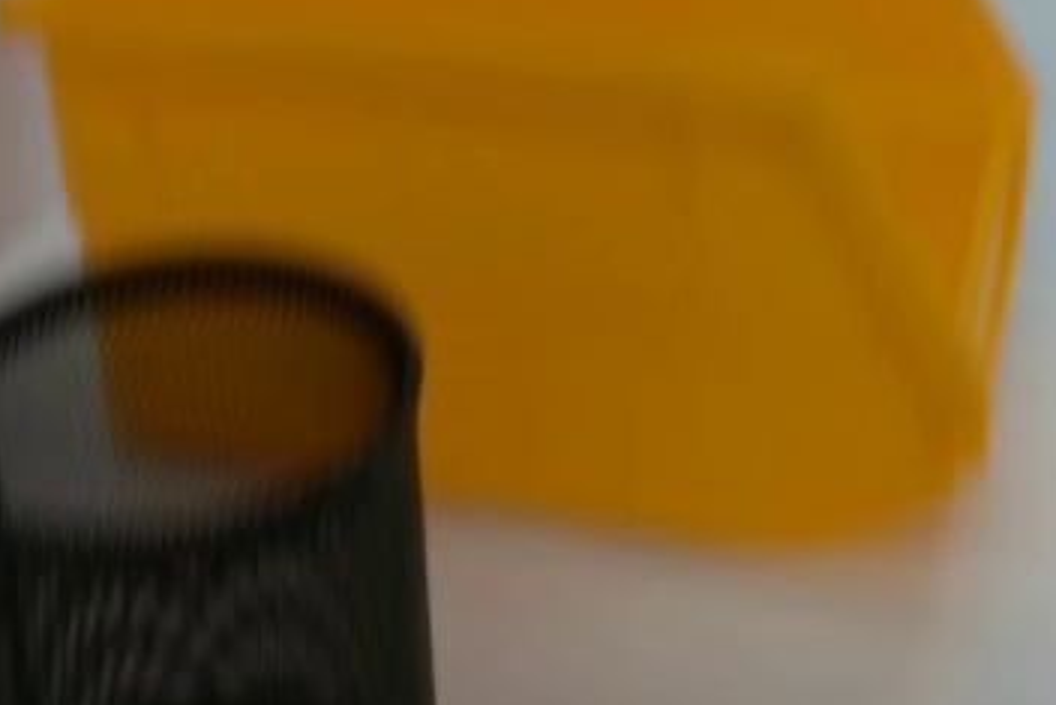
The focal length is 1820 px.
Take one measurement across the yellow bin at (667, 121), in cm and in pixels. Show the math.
Actual span ≈ 22.3 cm
Opposite edges: (64, 166), (1017, 204)
Apparent span = √((1017 − 64)² + (204 − 166)²) = 954 px
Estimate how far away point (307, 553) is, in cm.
27.1
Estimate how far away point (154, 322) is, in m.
0.334
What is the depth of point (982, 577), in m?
0.402
